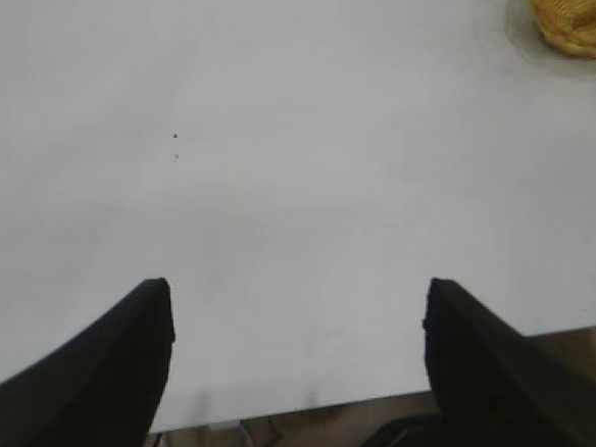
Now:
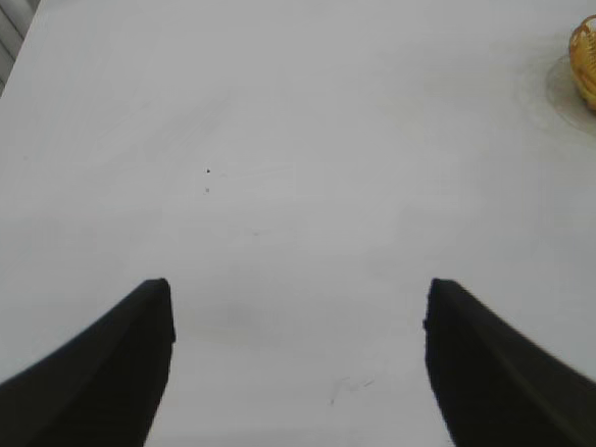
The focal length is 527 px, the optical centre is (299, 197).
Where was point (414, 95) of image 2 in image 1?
[375, 38]
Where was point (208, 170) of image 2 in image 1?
[175, 135]
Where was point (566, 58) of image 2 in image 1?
out of view
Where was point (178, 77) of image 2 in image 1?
[130, 32]
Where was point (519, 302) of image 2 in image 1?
[477, 246]
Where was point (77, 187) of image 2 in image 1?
[44, 162]
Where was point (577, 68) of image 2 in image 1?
[534, 5]
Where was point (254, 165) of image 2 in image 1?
[220, 127]
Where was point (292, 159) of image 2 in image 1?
[257, 117]
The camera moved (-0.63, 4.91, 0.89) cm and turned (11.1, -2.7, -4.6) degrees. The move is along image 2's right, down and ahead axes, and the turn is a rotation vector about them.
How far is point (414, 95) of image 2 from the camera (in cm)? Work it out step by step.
In image 1: (375, 38)
Lens distortion: small
Corrected for the turn = (375, 38) rotated by (-11.1, 2.7, 4.6) degrees = (405, 151)
Shift in y = 151 - 95 = 56 px
Pixels from centre = 151 - 197 = -46 px
Depth = (focal length × move down - pixels from centre × move ahead) / shift = (527 × 4.91 - (-46) × 0.89) / 56 = (2587.57 - (-40.94)) / 56 = 2628.51 / 56 = 46.9 cm
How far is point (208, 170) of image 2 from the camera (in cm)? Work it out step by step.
In image 1: (175, 135)
Lens distortion: small
Corrected for the turn = (175, 135) rotated by (-11.1, 2.7, 4.6) degrees = (203, 229)
Shift in y = 229 - 170 = 59 px
Pixels from centre = 229 - 197 = 32 px
Depth = (focal length × move down - pixels from centre × move ahead) / shift = (527 × 4.91 - 32 × 0.89) / 59 = (2587.57 - 28.48) / 59 = 2559.09 / 59 = 43.4 cm
